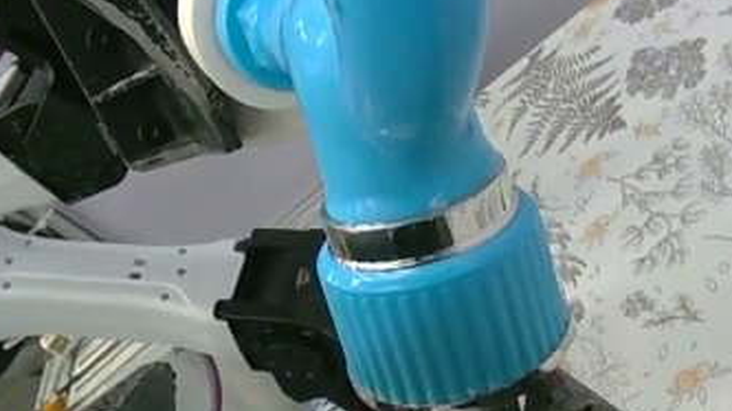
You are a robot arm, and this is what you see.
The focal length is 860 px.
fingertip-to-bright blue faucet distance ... 7 centimetres
